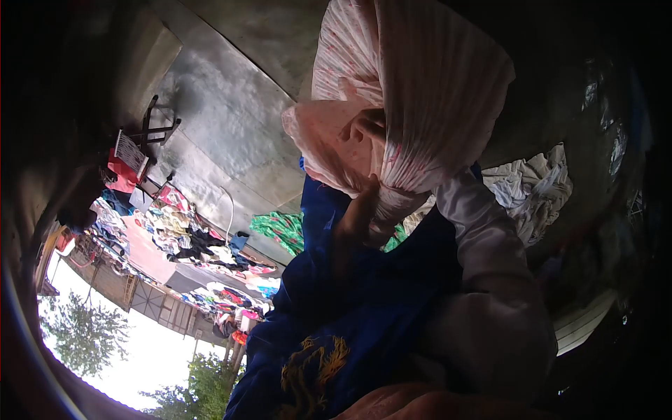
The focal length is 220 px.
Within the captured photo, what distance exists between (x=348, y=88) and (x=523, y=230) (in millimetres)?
1467

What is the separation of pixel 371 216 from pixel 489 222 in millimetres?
234

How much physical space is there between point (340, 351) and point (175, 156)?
4.894 ft

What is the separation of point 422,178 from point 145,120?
1413mm

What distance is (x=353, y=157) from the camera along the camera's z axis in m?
0.472

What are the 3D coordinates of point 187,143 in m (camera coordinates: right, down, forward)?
(-0.879, -0.343, 1.061)

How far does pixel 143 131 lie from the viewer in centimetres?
85.8

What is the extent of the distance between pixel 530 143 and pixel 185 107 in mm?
1910

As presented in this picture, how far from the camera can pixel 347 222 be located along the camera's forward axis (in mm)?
416

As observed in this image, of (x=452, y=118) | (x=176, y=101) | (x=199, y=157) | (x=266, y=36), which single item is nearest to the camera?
(x=452, y=118)

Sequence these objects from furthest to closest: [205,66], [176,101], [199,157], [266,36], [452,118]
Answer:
[199,157] → [176,101] → [205,66] → [266,36] → [452,118]

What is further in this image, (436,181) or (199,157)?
(199,157)

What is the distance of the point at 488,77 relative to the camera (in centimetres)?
34.7

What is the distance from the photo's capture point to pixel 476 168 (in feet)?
2.531

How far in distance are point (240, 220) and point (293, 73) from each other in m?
1.195

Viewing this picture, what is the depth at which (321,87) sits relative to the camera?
2.016 ft

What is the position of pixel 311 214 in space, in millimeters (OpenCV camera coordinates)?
(-70, 51, 729)

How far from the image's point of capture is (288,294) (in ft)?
1.276

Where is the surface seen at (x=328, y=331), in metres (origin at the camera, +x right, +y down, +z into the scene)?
(-0.006, 0.206, 0.289)

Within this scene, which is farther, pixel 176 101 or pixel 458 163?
pixel 176 101

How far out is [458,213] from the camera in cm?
34.1

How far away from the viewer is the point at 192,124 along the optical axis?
966 millimetres

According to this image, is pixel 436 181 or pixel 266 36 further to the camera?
pixel 266 36
